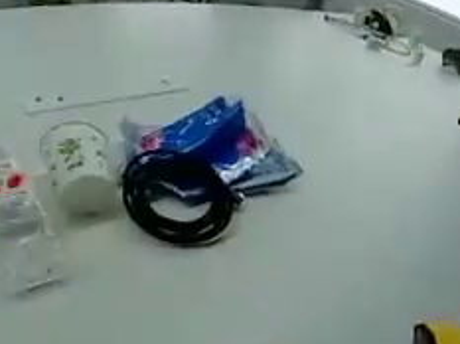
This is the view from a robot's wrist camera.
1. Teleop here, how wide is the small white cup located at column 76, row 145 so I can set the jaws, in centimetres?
6.0 cm
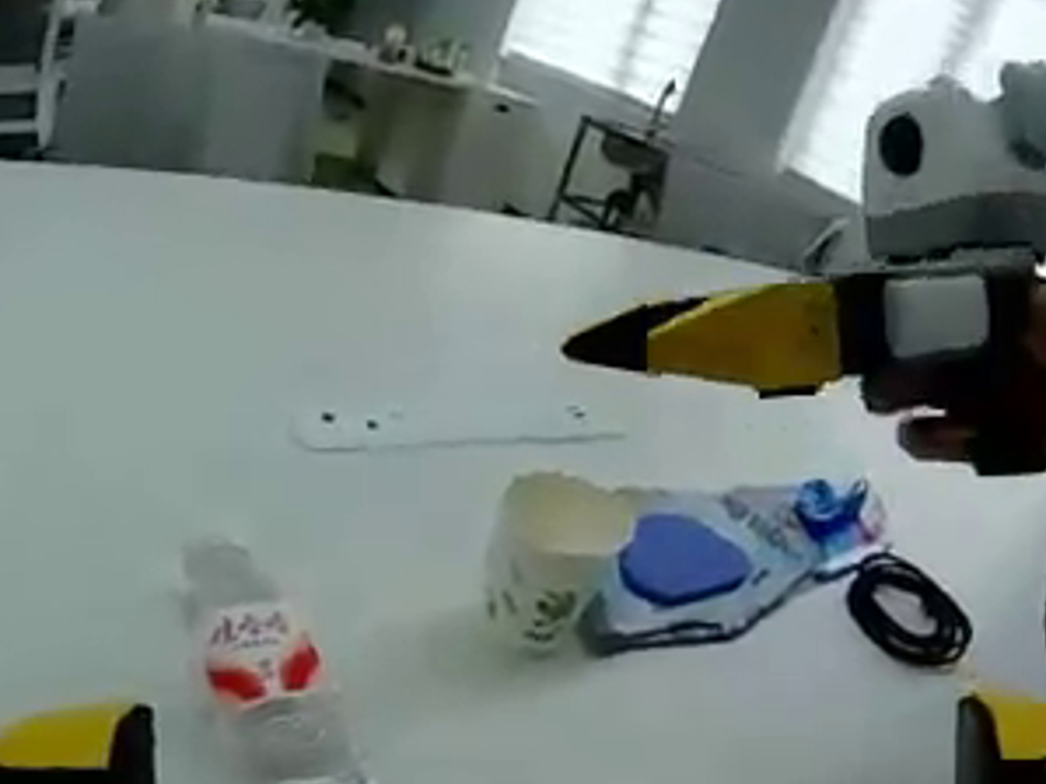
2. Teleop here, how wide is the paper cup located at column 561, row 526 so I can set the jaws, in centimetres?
5.9 cm
